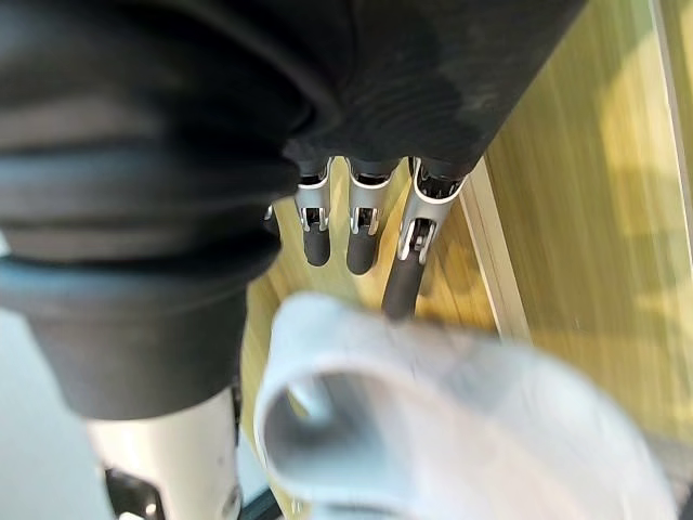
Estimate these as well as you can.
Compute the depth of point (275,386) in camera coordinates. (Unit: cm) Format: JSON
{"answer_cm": 16.9}
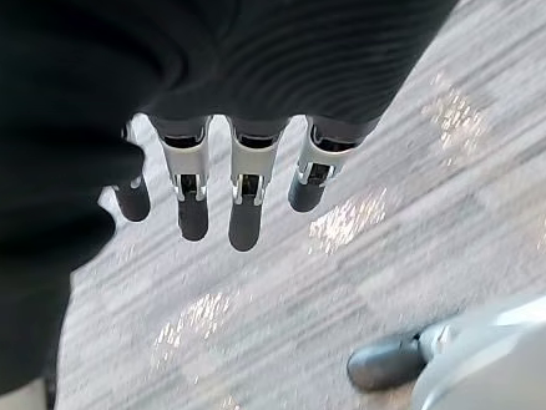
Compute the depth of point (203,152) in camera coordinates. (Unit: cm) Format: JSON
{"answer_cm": 13.7}
